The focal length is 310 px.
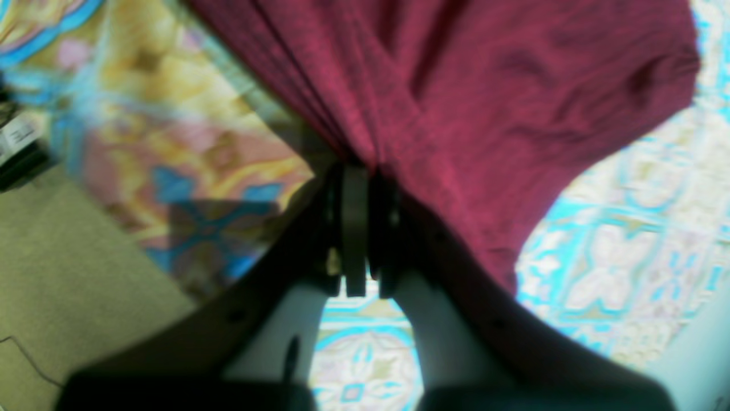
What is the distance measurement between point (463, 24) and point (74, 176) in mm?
158

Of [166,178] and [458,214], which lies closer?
[166,178]

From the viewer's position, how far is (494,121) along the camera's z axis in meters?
0.148

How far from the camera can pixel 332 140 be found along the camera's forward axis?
11.9 centimetres

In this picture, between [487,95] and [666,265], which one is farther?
[666,265]

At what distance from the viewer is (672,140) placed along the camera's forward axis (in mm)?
214

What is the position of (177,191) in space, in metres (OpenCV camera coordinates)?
(-0.072, -0.006, 0.119)

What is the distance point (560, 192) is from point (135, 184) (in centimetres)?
21.0

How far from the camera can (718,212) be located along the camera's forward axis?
0.262 m

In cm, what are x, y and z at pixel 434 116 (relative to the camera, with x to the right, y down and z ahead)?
(3.1, -3.9, 13.7)

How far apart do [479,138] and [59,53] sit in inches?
6.35

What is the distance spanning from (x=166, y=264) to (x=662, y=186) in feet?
1.030

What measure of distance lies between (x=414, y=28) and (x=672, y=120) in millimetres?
208

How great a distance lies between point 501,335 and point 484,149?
0.371ft

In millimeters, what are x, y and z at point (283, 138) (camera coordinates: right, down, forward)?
(-33, -28, 128)

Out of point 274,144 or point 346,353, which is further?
point 346,353

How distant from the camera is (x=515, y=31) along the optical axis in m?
0.139

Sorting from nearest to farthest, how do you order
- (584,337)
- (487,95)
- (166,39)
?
(166,39) < (487,95) < (584,337)

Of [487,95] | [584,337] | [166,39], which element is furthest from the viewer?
[584,337]

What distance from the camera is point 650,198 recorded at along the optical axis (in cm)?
22.2

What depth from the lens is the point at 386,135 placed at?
5.02 inches

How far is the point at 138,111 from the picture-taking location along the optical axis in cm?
10.9

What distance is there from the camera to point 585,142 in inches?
6.54
